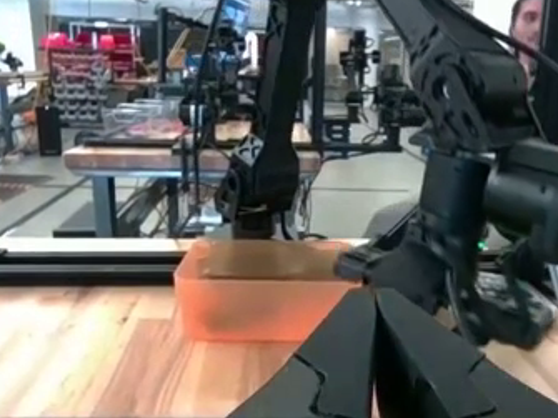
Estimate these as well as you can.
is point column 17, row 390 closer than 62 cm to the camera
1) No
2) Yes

2

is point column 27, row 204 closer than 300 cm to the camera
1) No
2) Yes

1

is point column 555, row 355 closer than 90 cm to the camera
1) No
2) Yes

2

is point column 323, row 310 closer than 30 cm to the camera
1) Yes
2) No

2

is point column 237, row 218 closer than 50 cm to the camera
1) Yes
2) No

2

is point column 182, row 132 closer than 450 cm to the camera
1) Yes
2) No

1

